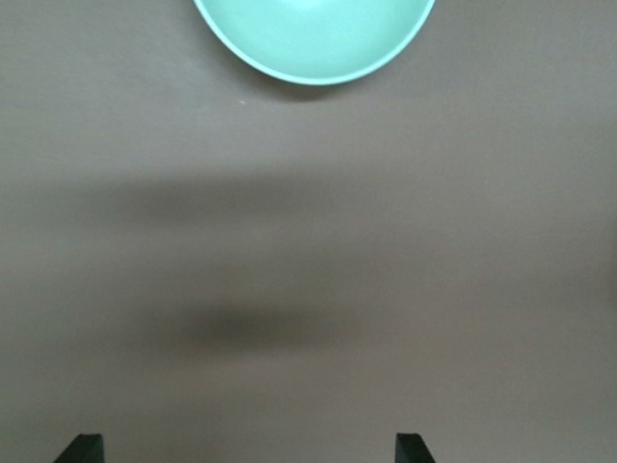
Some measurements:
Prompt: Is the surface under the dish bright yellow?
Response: No, the surface is a dull grey-brown.

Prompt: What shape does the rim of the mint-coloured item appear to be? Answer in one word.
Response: Round

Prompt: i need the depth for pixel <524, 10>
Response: 13.0 in.

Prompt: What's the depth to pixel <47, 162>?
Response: 11.6 in.

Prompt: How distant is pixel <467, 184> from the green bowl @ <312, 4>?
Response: 6.1 in.

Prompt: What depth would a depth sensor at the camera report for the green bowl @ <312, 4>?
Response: 11.7 in.

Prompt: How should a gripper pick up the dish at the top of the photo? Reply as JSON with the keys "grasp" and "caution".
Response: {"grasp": "Move over to the dish and pinch its rim with one finger inside and one outside", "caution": "Grip gently and keep it level in case it holds something out of view"}

